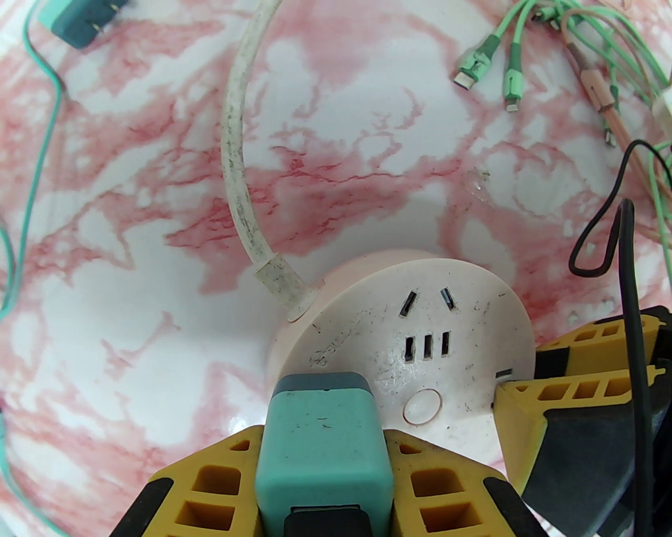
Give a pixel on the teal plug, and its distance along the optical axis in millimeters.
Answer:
(319, 409), 76 millimeters

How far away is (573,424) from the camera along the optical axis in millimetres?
67

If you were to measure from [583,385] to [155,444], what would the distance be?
0.185m

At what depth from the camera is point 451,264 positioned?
101 millimetres

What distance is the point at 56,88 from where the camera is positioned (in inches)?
4.85

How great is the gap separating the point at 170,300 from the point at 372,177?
96mm

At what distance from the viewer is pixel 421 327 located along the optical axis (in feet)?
0.335

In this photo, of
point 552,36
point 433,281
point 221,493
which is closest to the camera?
point 221,493

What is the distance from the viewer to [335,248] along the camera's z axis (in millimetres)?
136

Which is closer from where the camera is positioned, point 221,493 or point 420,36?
point 221,493

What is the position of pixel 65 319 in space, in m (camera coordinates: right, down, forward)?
(-0.129, 0.025, 0.138)

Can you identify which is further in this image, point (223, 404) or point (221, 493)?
point (223, 404)

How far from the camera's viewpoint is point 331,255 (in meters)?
0.137

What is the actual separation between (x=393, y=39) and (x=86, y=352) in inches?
8.01

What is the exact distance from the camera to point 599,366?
9.7 cm

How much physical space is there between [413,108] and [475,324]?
0.087 metres

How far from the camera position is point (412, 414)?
0.350 ft

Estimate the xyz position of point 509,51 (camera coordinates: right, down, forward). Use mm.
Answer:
(88, -105, 126)
